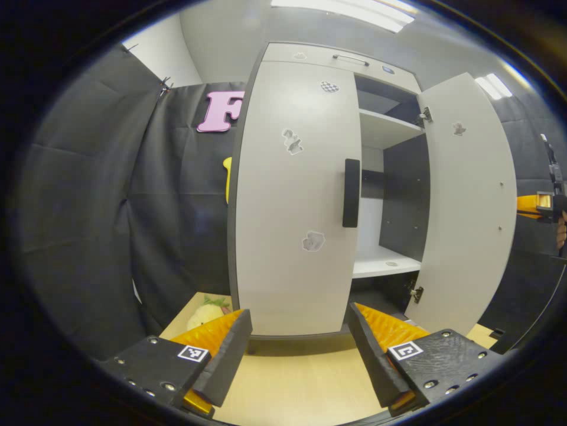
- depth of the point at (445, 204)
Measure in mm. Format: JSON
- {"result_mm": 348}
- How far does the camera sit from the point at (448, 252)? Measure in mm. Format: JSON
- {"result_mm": 323}
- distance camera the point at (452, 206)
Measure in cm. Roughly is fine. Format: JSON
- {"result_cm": 32}
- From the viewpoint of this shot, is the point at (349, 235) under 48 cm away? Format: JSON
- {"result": true}
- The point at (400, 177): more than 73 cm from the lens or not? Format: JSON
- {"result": false}
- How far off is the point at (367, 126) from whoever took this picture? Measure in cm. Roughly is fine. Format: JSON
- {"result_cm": 47}
